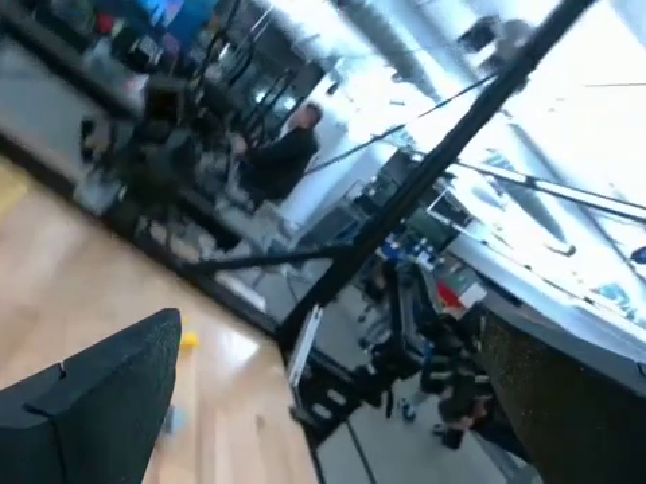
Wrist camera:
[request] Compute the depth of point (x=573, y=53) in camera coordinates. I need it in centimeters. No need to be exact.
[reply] 368 cm.
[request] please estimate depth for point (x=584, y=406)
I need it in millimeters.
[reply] 77 mm.
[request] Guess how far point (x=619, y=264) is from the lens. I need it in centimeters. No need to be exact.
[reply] 470 cm.
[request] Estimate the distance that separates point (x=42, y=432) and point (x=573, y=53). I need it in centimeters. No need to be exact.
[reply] 445 cm.
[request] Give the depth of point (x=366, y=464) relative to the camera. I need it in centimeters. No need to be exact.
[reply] 276 cm.
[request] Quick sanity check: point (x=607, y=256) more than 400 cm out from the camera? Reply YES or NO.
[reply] YES.
